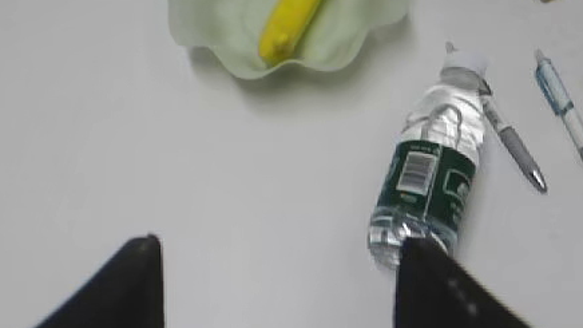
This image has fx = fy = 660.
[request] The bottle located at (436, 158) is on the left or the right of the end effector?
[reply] In the photo, the bottle located at (436, 158) is found to the right of the gripper.
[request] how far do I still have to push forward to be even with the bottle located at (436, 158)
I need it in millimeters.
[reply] The axial distance from the jaws to the bottle located at (436, 158) is 310 mm.
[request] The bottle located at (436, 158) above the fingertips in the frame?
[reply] Yes.
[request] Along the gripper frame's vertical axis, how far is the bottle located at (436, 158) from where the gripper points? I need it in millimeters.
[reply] For the arm to point straight at the bottle located at (436, 158), its up/down shift in the gripper frame is 124 mm down.
